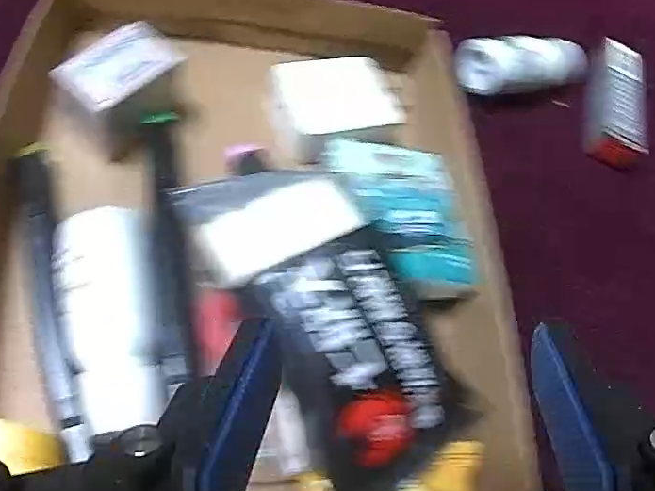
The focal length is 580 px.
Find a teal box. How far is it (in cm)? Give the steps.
Pixel: (402, 217)
Opposite edges: (366, 140), (471, 290)
Apparent span = √((471 - 366)² + (290 - 140)²) = 183 px
True span ≈ 8.2 cm
Depth = focal length · true span / apparent span = 580 · 8.2 / 183 = 26.0 cm
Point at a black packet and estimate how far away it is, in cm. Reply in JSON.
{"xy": [355, 339], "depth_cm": 18.1}
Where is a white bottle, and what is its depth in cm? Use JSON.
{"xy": [101, 292], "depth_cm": 17.1}
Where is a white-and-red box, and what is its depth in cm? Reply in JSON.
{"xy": [618, 104], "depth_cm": 34.7}
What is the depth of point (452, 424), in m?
0.20
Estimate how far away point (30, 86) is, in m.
0.21
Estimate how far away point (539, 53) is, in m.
0.34
